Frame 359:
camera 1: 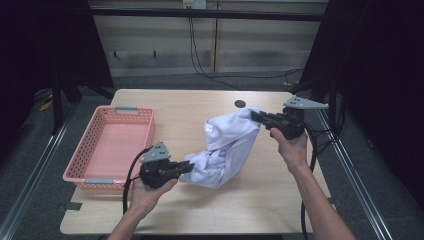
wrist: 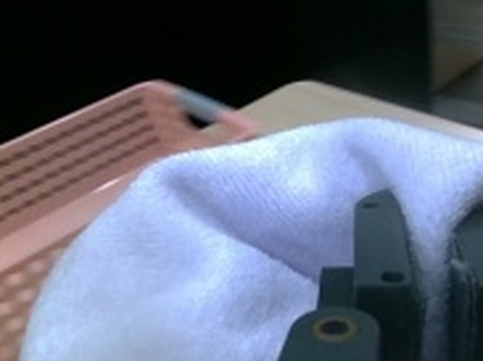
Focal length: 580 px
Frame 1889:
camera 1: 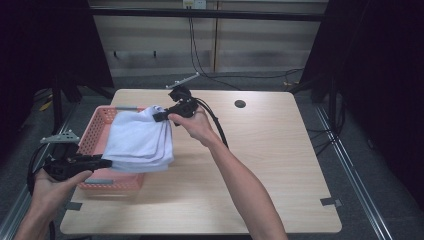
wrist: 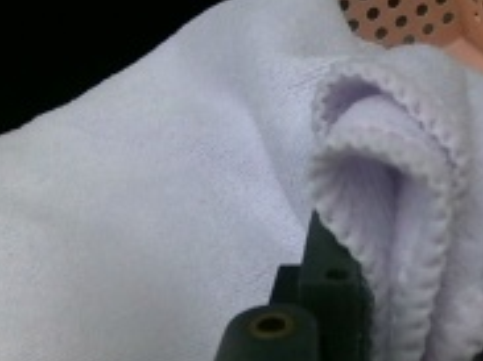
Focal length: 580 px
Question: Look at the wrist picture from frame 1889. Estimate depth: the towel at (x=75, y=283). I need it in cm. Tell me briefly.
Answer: Close to 14.3 centimetres.

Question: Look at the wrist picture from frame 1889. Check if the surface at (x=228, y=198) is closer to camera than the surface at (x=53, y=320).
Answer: no

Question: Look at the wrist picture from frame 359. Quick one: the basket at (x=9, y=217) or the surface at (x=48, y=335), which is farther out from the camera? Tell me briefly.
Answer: That's the basket at (x=9, y=217).

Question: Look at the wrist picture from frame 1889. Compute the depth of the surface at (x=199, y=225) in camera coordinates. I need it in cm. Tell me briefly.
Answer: About 15.6 centimetres.

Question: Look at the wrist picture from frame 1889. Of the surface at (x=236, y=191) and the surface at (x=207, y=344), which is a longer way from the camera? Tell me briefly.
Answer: The surface at (x=236, y=191), by depth.

